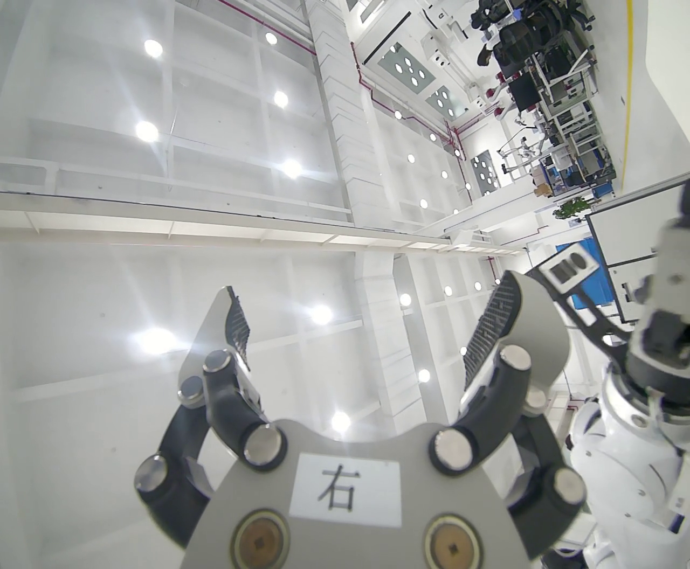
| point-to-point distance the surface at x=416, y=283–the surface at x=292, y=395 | 2.8m |
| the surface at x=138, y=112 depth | 2.8m |
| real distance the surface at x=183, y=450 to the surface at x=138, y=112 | 4.1m |
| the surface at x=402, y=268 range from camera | 4.7m |
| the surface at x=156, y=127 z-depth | 2.9m |
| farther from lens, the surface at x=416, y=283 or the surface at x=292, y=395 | The surface at x=416, y=283 |
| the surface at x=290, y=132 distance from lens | 4.1m |
